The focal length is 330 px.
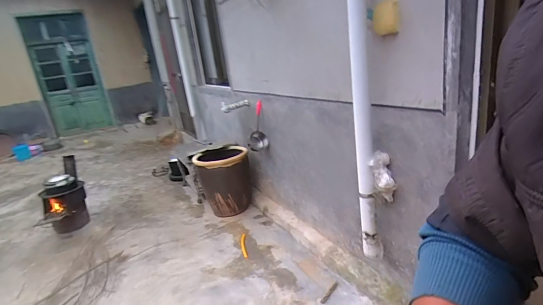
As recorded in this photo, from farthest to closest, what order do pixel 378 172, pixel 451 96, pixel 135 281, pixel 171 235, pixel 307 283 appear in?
pixel 171 235, pixel 135 281, pixel 307 283, pixel 378 172, pixel 451 96

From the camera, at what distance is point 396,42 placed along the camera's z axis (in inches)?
55.02

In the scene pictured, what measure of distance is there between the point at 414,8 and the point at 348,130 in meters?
0.655

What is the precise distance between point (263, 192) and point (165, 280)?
1.125 m

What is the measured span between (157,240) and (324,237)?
1.331 metres

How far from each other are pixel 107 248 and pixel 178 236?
545 mm

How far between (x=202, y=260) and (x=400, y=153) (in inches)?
61.60

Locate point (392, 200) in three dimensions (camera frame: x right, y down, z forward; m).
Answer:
(0.562, 0.224, 1.549)

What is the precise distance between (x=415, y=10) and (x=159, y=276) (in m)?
2.100

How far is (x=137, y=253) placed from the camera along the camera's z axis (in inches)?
97.41

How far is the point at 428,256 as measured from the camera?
1.147ft

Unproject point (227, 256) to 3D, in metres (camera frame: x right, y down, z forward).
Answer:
(-0.313, 0.737, 2.347)

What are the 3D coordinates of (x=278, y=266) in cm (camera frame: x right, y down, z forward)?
(4.2, 74.7, 216.7)

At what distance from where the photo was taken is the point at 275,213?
8.979ft

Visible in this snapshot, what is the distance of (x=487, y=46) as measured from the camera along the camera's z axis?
1.160 metres

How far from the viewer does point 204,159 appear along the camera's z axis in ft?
9.062

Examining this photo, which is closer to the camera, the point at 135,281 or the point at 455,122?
the point at 455,122

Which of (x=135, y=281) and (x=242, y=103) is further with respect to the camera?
(x=242, y=103)

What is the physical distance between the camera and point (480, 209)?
0.980 feet

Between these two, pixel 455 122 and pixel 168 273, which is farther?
pixel 168 273

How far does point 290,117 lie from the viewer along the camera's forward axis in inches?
87.85

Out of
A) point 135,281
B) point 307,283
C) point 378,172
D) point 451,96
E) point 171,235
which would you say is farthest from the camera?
point 171,235

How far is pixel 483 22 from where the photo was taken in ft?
3.726
